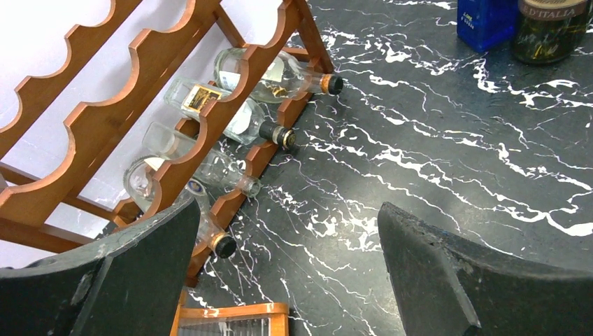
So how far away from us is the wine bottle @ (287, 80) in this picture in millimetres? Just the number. 554
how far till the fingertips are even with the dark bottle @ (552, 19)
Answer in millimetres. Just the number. 258
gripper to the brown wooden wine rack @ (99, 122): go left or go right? left
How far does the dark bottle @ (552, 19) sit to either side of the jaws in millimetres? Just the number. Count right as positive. +291
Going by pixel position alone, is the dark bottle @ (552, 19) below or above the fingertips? above
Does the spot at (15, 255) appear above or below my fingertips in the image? below
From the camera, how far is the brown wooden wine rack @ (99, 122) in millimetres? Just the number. 282
